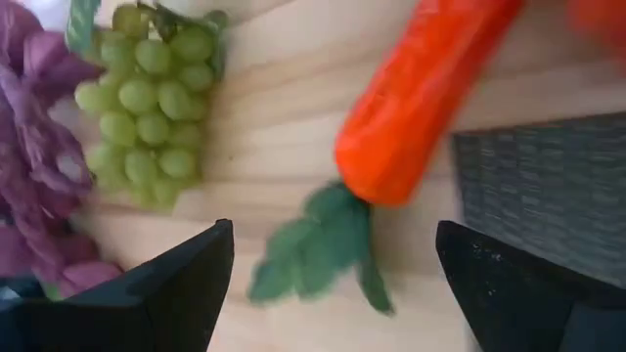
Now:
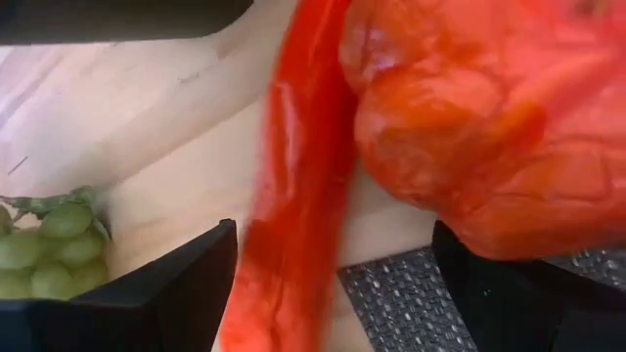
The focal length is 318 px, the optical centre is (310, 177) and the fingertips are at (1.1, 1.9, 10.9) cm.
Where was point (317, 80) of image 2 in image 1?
out of view
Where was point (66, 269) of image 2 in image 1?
[185, 89]
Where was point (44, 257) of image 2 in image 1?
[170, 72]
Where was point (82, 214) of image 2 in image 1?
[208, 41]
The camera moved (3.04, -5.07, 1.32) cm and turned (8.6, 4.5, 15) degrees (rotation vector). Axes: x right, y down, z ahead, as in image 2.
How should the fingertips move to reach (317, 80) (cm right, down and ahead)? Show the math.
In image 1: out of view, so can't triangulate
Estimated depth ≈ 9.9 cm
Right of the camera = (x - centre x) × depth / focal length = (317 - 310) × 9.9 / 318 = 0.2 cm
Down from the camera = (y - centre y) × depth / focal length = (80 - 177) × 9.9 / 318 = -3.0 cm
From the fingertips = (right, down, depth) - fingertips = (0.2, -3.0, 9.9) - (1.1, 1.9, 10.9) = (-0.9, -4.9, -1.0) cm
Would the fingertips close on that exact spot? no
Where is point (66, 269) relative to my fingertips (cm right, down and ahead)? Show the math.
In image 1: (185, 89)
Lens distortion: small
Without the rotation = (185, 89) rotated by (-8.6, -4.5, -15) degrees = (146, 175)
Disparity in y = 175 - 269 = -94 px
Pixels from centre = 175 - 177 = -2 px
Depth = (focal length × move down - pixels from centre × move ahead) / disparity = (318 × (-5.07) - (-2) × 1.32) / (-94) = (-1612.26 - (-2.64)) / (-94) = -1609.62 / (-94) = 17.1 cm
Right of the camera ≈ -13.3 cm
Down from the camera ≈ 5.0 cm
From the fingertips = (right, down, depth) - fingertips = (-13.3, 5.0, 17.1) - (1.1, 1.9, 10.9) = (-14.4, 3.1, 6.2) cm
Would the fingertips close on that exact spot? no
